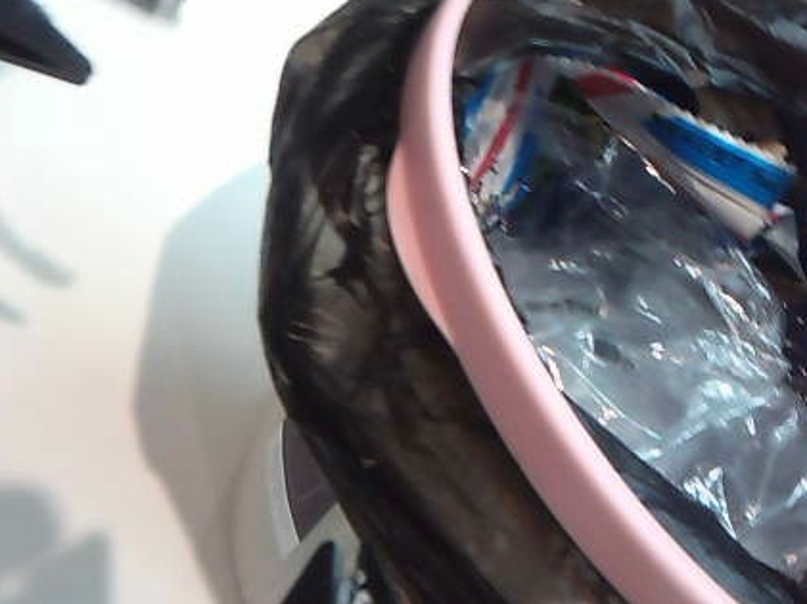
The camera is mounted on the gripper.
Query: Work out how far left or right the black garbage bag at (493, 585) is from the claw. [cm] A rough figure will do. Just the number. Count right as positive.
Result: 2
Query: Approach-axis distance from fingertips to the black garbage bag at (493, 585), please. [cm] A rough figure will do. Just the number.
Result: 4
